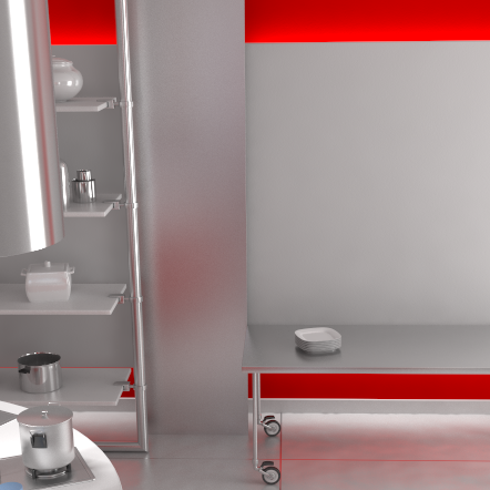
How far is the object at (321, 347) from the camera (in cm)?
524.0
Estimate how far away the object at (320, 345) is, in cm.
523.6
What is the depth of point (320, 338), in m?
5.215
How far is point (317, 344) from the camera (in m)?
5.222
